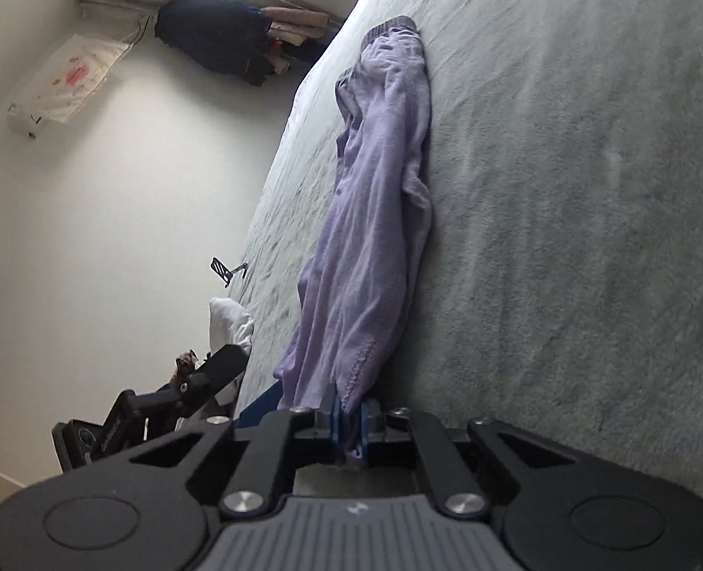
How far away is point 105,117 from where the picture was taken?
1852mm

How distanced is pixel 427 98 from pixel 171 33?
281.4 cm

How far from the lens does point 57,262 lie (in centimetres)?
153.8

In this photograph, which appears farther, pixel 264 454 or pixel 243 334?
pixel 243 334

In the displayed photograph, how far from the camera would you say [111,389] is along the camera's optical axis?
1522 mm

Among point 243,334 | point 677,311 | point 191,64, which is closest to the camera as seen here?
point 677,311

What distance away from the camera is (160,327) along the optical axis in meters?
1.727

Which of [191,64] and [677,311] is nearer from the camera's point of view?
[677,311]

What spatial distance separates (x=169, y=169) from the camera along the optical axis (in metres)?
1.974

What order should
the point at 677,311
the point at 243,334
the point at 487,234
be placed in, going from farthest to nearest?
1. the point at 243,334
2. the point at 487,234
3. the point at 677,311

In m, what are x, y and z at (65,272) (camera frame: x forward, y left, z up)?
(1.549, 1.489, 0.084)

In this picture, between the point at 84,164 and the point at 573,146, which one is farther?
the point at 84,164

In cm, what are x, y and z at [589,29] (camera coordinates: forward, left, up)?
(8.7, -8.1, 8.9)

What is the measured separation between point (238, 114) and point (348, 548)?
104.60 inches

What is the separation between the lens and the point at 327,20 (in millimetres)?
2073

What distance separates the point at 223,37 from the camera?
1997 mm

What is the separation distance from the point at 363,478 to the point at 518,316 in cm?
8.3

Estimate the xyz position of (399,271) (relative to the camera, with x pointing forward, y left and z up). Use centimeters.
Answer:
(13.2, -1.7, 0.5)

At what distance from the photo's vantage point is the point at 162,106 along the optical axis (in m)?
2.059

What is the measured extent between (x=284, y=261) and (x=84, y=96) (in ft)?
7.479

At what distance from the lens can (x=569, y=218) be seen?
84 millimetres

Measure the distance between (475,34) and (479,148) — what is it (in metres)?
0.094

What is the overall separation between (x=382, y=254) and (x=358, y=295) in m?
0.017
